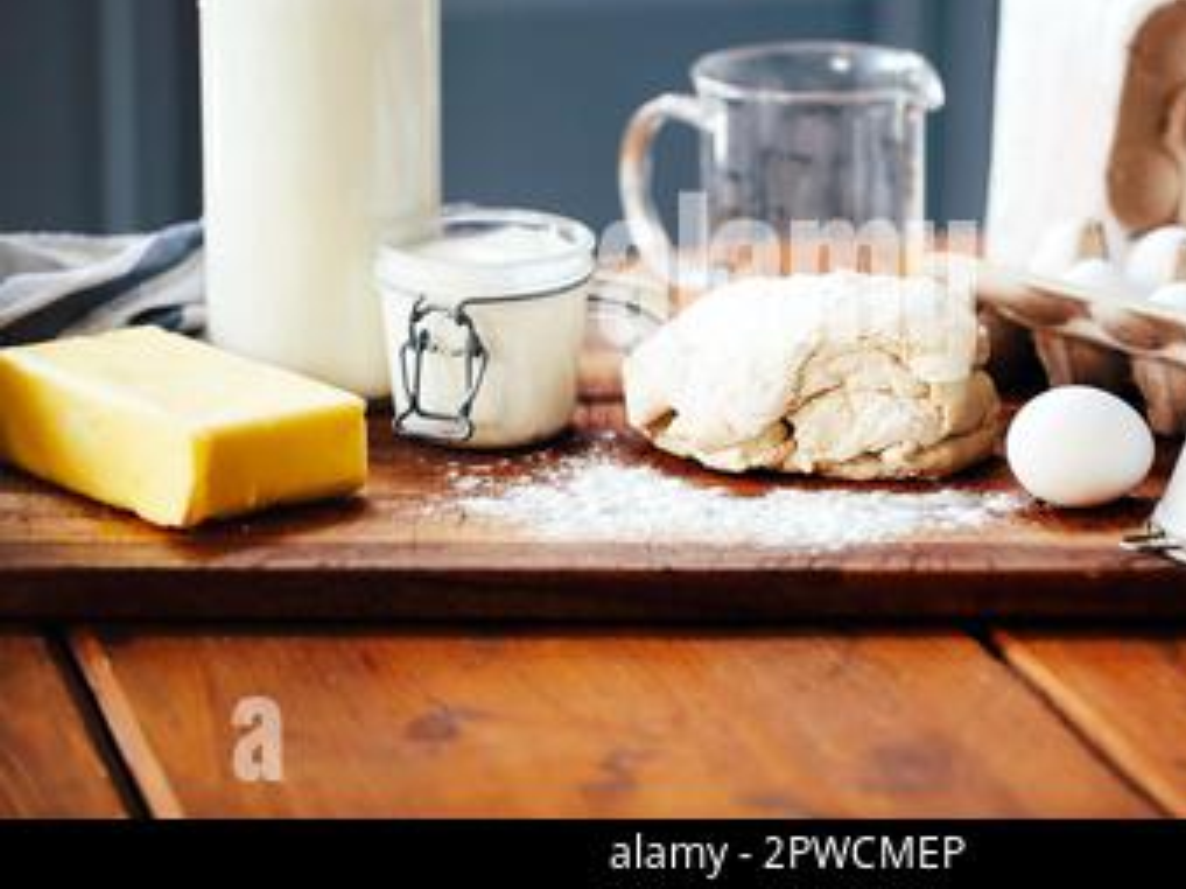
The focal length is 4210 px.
What's the depth of the raw dough @ <820, 379> in this frame (feet)?
=> Roughly 5.2 ft.
How long is the glass jar lid @ <488, 257> (feet)?
=> Roughly 0.3 ft at its longest.
Whats the length of the raw dough @ <820, 379>
Use feet.
=> I make the raw dough @ <820, 379> about 0.5 ft.
0.4 ft wide hole, the white egg @ <1079, 449> pass or not
Answer yes or no.
=> yes
longest dimension the glass measuring jug @ <788, 145>
Use feet.
=> About 0.5 ft, I think.
Which is closer: the glass measuring jug @ <788, 145>, the white egg @ <1079, 449>?
=> The white egg, it seems.
